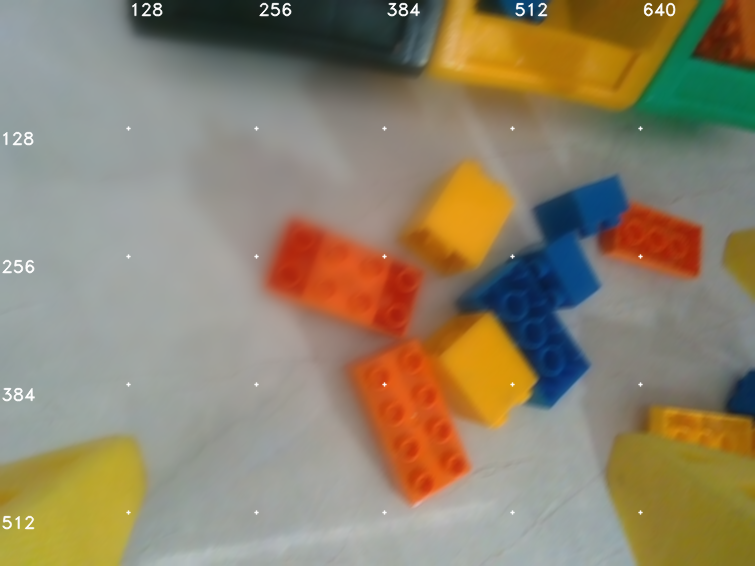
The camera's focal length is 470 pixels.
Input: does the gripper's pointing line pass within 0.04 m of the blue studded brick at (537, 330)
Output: No.
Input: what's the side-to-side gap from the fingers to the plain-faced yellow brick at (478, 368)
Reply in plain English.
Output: The off-center distance of the plain-faced yellow brick at (478, 368) from the gripper centerline is 0.045 m to the right.
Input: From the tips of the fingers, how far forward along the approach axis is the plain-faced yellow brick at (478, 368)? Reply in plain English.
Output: The approach depth from the fingertips to the plain-faced yellow brick at (478, 368) is about 0.091 m.
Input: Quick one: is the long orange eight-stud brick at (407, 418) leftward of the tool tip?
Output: No.
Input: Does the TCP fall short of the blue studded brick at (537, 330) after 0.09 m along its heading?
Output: Yes.
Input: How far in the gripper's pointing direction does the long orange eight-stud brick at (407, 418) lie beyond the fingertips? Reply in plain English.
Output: In the gripper's forward direction, the gap from the tips to the long orange eight-stud brick at (407, 418) measures 0.083 m.
